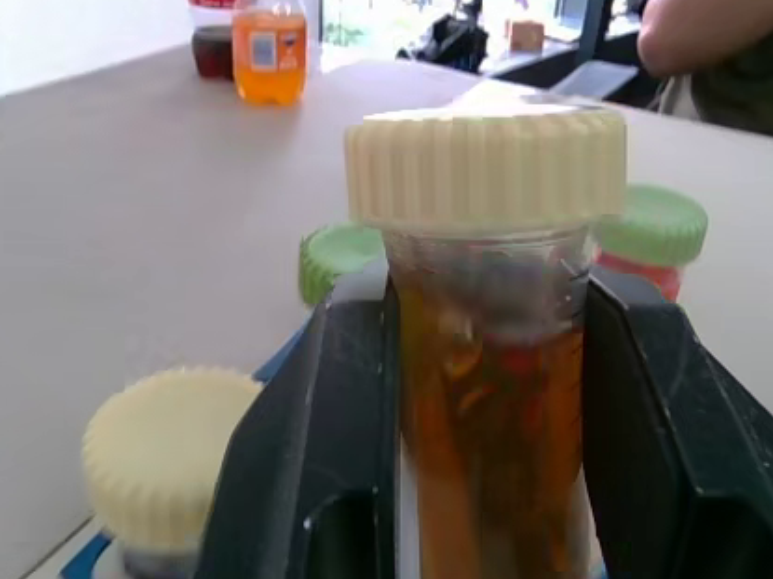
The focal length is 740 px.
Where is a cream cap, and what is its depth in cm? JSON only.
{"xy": [155, 440], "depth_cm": 12.9}
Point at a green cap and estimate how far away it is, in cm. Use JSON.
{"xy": [660, 229], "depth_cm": 22.3}
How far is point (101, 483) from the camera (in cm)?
12.5
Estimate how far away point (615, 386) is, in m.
0.077
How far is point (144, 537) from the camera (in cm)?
12.3
